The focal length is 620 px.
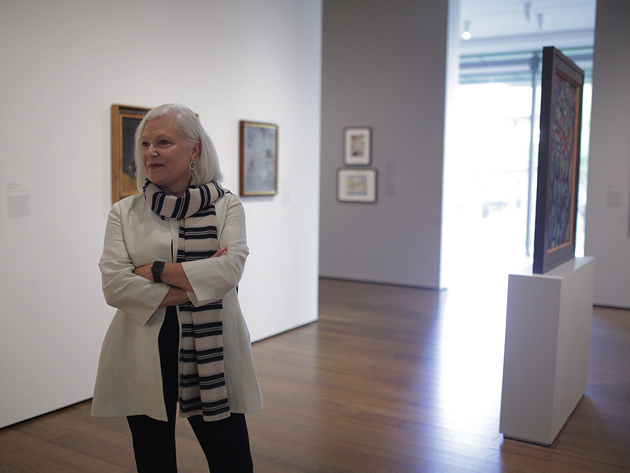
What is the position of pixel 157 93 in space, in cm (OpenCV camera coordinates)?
(-116, -105, 455)

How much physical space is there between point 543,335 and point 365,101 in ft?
19.4

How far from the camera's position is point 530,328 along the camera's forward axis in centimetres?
360

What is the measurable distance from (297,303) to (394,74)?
3958 mm

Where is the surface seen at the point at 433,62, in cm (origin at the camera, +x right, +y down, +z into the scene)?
(160, -236, 837)

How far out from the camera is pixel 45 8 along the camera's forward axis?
12.2 feet

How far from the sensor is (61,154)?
385 cm

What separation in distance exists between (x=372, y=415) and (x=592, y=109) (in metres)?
5.33

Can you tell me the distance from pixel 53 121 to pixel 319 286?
210 inches

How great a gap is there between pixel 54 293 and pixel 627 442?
3574mm

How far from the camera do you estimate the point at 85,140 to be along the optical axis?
3.99m

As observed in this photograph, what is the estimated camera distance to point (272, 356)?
529cm

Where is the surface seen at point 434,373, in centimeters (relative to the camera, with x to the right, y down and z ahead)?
(95, 109, 493)

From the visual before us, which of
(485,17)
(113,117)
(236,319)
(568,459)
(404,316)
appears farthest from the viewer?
(485,17)

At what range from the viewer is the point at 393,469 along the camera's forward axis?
3244 millimetres

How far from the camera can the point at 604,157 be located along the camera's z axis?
7477 millimetres

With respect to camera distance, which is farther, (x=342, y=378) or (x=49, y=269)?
(x=342, y=378)

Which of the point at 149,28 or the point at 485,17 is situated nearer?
the point at 149,28

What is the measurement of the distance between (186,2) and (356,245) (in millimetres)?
5075

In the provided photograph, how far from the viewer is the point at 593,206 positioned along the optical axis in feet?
24.8

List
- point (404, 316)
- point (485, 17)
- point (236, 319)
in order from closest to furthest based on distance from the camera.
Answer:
1. point (236, 319)
2. point (404, 316)
3. point (485, 17)

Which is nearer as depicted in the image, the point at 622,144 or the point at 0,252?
the point at 0,252

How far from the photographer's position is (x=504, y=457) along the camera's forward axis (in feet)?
11.2
